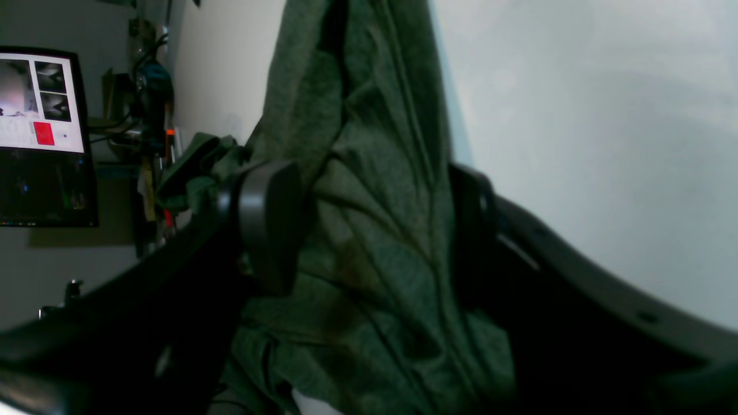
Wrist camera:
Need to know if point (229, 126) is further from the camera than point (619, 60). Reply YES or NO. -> YES
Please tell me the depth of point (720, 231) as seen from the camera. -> around 6.9 centimetres
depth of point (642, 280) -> around 8.2 centimetres
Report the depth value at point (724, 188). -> around 6.8 centimetres
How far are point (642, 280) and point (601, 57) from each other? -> around 6.0 centimetres
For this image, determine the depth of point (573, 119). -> around 8.9 centimetres
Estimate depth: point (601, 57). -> around 8.4 centimetres
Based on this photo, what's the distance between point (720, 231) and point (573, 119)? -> around 4.2 centimetres
